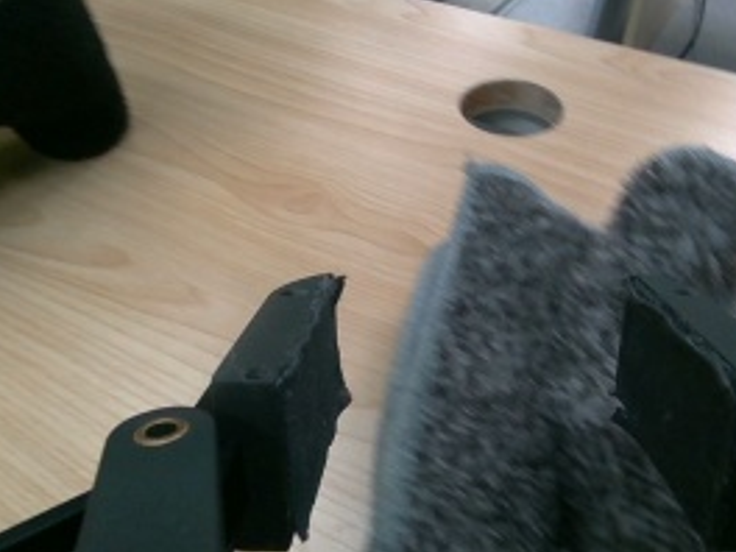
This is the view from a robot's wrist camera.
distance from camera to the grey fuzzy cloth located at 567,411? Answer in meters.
0.153 m
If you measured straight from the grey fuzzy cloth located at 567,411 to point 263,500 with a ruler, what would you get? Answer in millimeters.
101 mm
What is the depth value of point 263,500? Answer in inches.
3.0 in
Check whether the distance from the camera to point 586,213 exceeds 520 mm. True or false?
false
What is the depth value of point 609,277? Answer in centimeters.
18.0 cm
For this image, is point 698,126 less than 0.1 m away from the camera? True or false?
false
